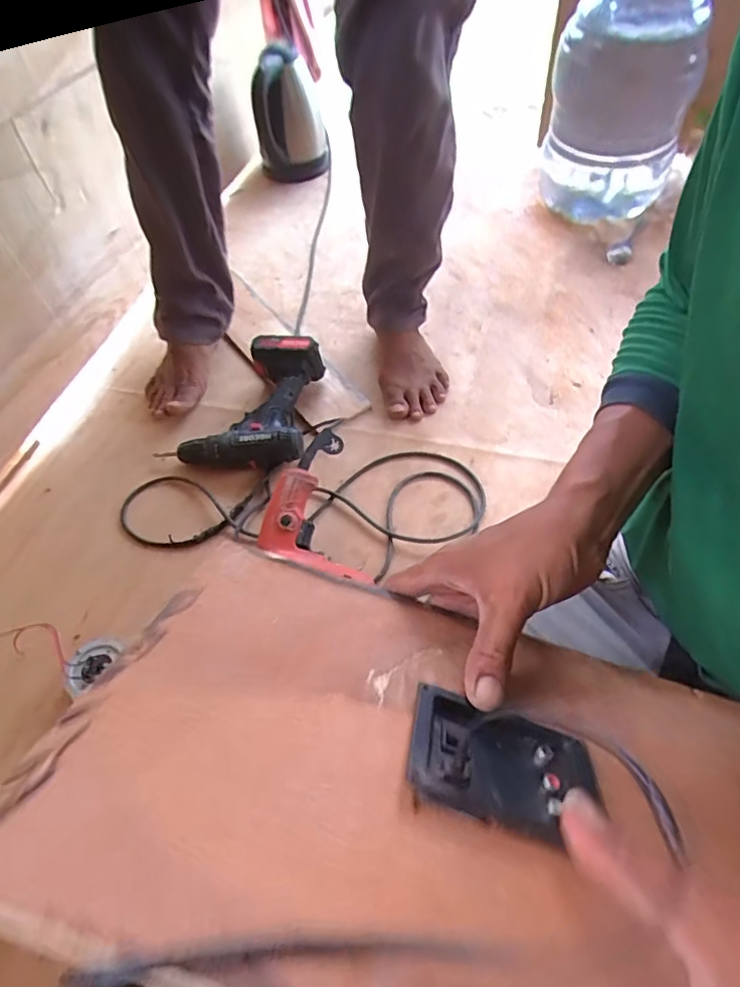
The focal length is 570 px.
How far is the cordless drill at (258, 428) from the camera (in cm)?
84.7
